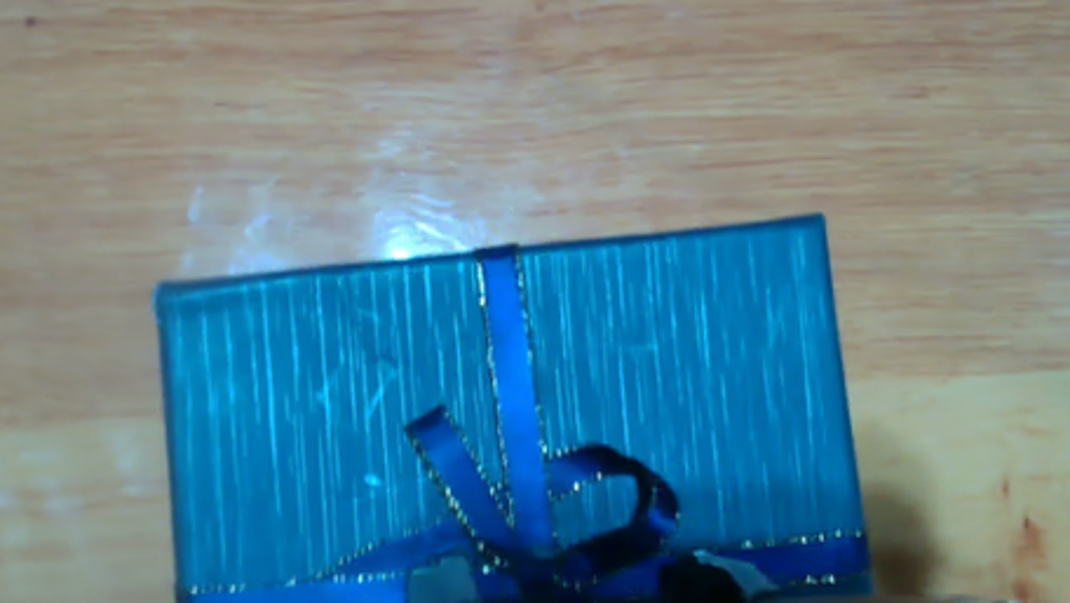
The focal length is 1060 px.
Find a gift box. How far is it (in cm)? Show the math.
Position in the image: (554, 409)
Edge pixels: (171, 478), (845, 399)
Size in the image = sqrt((845 - 171)^2 + (478 - 399)^2) = 679 px
Actual size ≈ 14.6 cm
Depth = focal length * actual size / size in the image = 1060 * 14.6 / 679 = 22.8 cm
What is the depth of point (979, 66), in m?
0.311
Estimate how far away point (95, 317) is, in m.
0.316
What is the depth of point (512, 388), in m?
0.228
